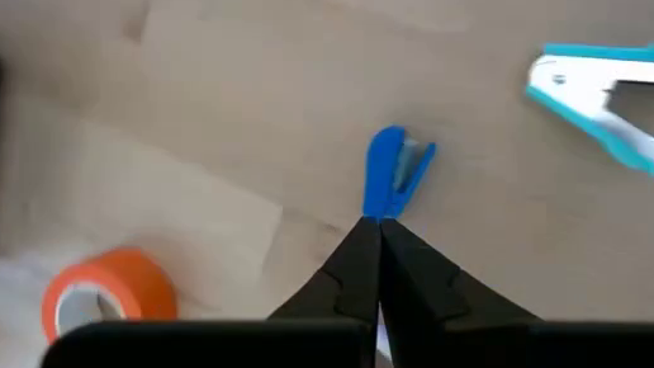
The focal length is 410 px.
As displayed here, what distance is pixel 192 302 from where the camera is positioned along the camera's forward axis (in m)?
0.219

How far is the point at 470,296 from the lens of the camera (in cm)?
6.5

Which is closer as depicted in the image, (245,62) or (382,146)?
(382,146)

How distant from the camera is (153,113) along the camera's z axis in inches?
8.12

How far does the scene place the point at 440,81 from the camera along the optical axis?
0.547 feet

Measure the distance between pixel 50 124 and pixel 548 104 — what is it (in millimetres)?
244

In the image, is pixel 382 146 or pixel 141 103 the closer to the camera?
pixel 382 146

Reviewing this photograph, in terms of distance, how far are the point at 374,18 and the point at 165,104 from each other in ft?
0.360

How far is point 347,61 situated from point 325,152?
4.1cm

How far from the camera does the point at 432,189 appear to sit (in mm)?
175

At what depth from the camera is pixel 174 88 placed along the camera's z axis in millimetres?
201

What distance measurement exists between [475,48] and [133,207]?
0.184m

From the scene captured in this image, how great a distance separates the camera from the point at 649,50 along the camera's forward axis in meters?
0.131

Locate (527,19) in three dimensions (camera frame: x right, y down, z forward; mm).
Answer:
(78, -64, 154)

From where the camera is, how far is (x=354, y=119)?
179mm

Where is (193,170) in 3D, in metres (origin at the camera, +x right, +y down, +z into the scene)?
(-0.066, -0.007, 0.206)

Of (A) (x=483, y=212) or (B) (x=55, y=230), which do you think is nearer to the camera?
(A) (x=483, y=212)

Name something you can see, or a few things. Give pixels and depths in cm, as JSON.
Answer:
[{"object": "orange tape roll", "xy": [107, 298], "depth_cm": 21.6}, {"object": "small blue stapler remover", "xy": [393, 170], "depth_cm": 16.3}]
